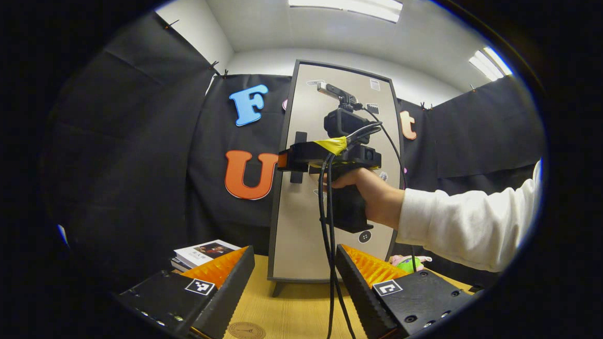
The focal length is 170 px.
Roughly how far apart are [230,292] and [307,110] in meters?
0.472

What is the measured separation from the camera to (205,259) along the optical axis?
0.388 metres

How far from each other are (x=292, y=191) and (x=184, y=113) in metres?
0.854

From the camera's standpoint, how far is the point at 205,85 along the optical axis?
863 mm

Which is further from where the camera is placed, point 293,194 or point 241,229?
point 241,229

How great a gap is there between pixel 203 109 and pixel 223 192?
0.647m

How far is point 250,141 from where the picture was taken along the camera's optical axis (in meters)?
0.928

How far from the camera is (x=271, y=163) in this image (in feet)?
3.005

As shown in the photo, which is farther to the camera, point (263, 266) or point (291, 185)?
point (263, 266)

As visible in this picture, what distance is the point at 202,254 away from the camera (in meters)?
0.421

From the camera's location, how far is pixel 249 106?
0.962m

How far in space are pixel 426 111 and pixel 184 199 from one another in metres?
2.108

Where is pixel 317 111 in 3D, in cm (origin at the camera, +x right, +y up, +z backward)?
(4.5, 19.0, -44.9)

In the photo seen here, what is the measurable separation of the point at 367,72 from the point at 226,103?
2.856 feet

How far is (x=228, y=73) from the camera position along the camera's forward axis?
3.351 feet

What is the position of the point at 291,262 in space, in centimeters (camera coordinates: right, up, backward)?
(-2.6, -28.8, -39.0)

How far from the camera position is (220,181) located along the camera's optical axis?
2.821ft

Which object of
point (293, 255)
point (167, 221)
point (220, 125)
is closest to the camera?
point (293, 255)

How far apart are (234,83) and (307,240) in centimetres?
120.3

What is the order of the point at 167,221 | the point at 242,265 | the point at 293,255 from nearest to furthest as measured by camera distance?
the point at 242,265 → the point at 293,255 → the point at 167,221

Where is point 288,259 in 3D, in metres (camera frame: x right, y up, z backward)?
(-0.035, -0.278, -0.390)

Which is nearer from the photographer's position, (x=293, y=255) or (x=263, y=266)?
(x=293, y=255)

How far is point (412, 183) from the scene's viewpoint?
1.064 m
